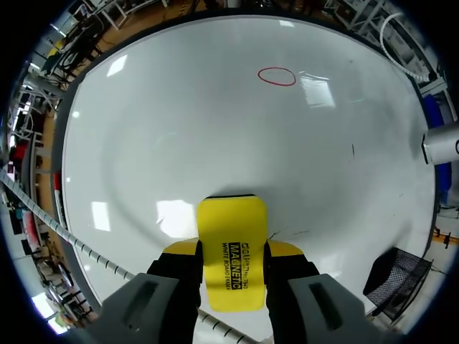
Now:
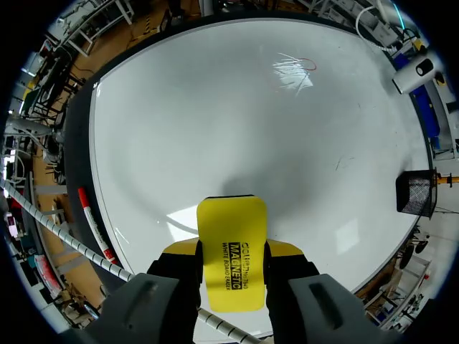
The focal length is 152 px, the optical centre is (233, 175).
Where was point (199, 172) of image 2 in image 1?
[112, 196]
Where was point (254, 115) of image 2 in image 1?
[166, 147]
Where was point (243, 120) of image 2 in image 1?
[153, 152]
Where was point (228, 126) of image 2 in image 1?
[139, 157]
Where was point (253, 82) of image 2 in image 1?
[183, 101]
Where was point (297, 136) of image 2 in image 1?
[212, 186]
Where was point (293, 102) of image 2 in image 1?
[225, 135]
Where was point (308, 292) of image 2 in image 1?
on the gripper
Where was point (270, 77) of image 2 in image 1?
[209, 94]
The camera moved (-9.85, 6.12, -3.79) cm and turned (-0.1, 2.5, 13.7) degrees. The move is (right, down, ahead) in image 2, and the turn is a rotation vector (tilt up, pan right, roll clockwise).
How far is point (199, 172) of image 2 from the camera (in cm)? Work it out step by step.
In image 1: (112, 196)
Lens distortion: too large to triangulate
Depth by eye ≈ 16.5 cm
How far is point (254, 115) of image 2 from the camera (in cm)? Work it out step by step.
In image 1: (166, 147)
Lens distortion: too large to triangulate
Depth by eye ≈ 16.8 cm
